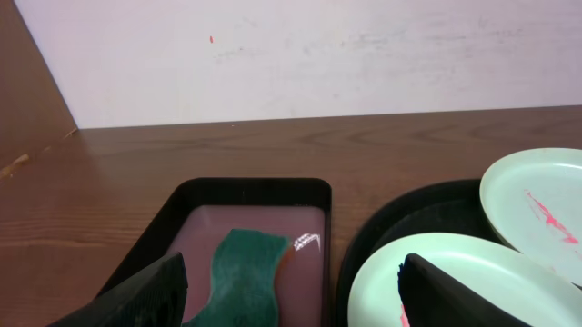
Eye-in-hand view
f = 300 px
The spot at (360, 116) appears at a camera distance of 60 cm.
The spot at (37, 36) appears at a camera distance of 54 cm.
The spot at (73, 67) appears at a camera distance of 57 cm.
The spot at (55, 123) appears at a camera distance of 60 cm.
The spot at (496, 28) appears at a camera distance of 51 cm.
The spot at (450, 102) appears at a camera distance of 58 cm.
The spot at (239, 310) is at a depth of 23 cm.
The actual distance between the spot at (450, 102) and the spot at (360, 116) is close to 18 cm.
